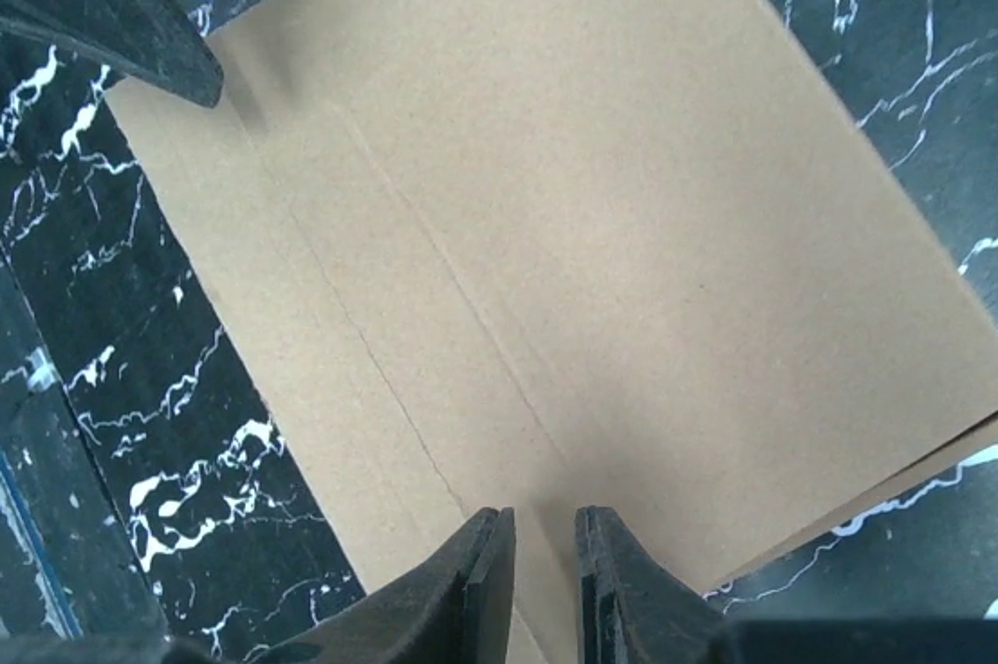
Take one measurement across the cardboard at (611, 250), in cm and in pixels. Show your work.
Real size ≈ 15.5 cm
Edges: (302, 468), (832, 95)
Size in the image = √((832 - 302)² + (468 - 95)²) = 648 px
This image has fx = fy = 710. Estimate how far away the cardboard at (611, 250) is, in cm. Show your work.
Distance = focal length · real size / size in the image = 710 · 15.5 / 648 = 17.0 cm
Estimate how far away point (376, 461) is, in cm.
17.2
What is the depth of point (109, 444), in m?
0.343
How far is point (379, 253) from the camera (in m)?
0.176
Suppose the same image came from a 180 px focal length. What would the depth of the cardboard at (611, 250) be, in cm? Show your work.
Distance = focal length · real size / size in the image = 180 · 15.5 / 648 = 4.3 cm
